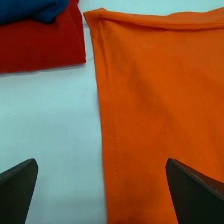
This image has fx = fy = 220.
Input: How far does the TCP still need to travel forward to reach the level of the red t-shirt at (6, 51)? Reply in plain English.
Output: The forward offset of the red t-shirt at (6, 51) from the gripper's fingertips along the tool axis is 0.137 meters.
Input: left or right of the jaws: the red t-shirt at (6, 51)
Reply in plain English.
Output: The lateral correction needed for the red t-shirt at (6, 51) is to the left.
